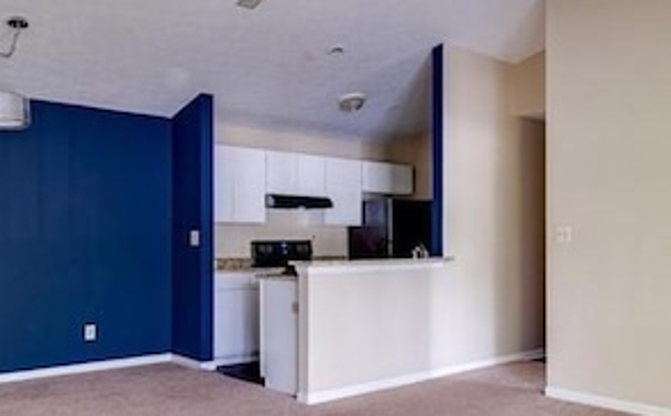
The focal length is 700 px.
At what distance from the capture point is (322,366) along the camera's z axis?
15.8 ft

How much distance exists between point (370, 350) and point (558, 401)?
4.48 ft

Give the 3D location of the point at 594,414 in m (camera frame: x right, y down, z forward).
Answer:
(1.62, 1.29, 4.19)

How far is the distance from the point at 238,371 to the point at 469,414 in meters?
2.34

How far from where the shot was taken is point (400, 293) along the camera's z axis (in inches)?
206

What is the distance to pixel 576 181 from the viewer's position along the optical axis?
14.9ft

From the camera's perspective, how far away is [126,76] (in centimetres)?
562

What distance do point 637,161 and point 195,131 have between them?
3.65m

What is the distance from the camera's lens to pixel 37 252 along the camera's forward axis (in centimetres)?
586

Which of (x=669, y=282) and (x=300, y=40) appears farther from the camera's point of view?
(x=300, y=40)

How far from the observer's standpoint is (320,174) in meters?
7.00

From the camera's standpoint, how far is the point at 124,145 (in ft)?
20.6

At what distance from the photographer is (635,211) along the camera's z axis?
4243 mm

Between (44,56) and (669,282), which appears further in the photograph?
(44,56)

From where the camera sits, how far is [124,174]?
6287 millimetres

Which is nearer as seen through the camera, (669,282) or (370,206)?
(669,282)

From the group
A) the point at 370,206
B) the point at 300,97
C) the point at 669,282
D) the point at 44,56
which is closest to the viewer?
the point at 669,282

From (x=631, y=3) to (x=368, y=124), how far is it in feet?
10.5

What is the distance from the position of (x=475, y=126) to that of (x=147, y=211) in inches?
118

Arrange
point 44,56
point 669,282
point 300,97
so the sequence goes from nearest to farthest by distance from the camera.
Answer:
point 669,282
point 44,56
point 300,97

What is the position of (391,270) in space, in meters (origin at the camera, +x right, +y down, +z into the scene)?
(0.43, 0.47, 5.17)

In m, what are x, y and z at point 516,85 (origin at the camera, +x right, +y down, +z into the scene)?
(1.59, -1.06, 5.95)

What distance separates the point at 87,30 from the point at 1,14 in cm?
50
